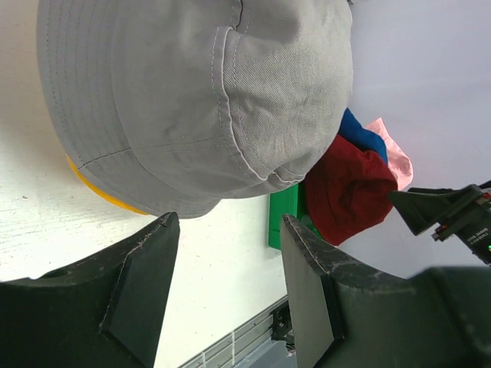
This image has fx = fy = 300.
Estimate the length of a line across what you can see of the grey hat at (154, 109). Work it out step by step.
Actual span ≈ 19.5 cm
Endpoints: (48, 109), (345, 109)
Span in the image = 345 - 48 = 297 px
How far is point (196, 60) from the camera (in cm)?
15.3
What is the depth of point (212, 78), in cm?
15.2
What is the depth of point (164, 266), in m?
0.123
